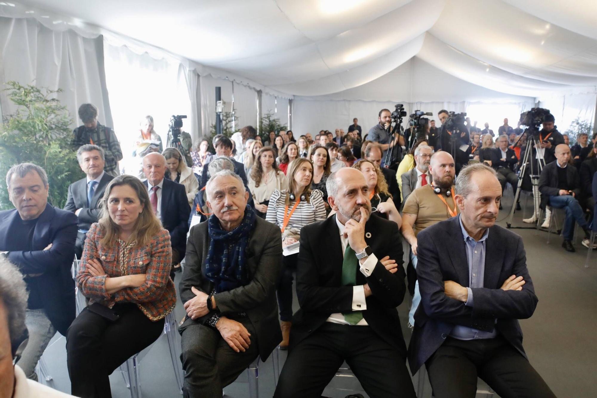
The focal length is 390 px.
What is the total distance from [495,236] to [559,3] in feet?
20.0

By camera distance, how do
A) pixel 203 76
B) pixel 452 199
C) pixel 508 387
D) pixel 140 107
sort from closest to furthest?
pixel 508 387 < pixel 452 199 < pixel 140 107 < pixel 203 76

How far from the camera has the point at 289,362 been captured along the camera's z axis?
1.78m

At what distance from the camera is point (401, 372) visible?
5.52 feet

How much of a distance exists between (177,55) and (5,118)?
3.57m

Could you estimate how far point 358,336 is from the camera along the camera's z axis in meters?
1.82

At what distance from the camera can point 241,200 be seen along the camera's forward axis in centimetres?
205

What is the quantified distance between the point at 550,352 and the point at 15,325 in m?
3.00

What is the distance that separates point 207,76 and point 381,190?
19.7 feet

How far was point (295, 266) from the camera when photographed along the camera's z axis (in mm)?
2916

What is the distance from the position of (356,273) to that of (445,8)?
10.3 metres

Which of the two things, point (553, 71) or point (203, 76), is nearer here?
point (203, 76)

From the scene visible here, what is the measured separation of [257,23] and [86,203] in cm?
368

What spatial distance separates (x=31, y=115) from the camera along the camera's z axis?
305 cm

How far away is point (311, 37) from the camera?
23.9 ft

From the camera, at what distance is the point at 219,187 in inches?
78.8

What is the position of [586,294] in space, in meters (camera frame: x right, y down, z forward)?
(2.62, 0.87, 3.55)

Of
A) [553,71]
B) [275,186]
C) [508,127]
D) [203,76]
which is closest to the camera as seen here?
[275,186]

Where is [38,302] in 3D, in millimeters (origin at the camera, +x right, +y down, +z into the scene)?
(-1378, 547, 2070)

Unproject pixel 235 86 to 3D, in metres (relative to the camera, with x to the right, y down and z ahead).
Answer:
(-1.60, -2.84, 9.85)

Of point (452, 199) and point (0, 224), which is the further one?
point (452, 199)

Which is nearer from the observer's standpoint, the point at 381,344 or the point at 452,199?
the point at 381,344

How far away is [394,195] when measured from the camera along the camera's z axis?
3.81m
